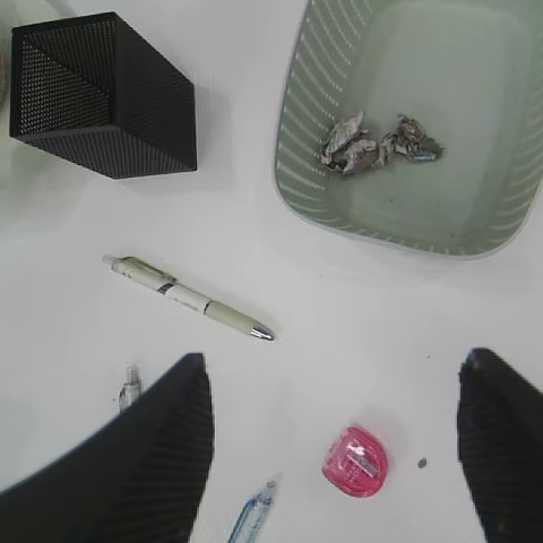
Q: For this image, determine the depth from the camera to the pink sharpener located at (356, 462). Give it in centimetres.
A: about 36.9cm
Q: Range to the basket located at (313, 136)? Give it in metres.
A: about 0.384m
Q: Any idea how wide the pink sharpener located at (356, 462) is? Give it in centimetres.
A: about 4.2cm
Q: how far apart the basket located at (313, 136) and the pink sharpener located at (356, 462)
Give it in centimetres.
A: about 22.2cm
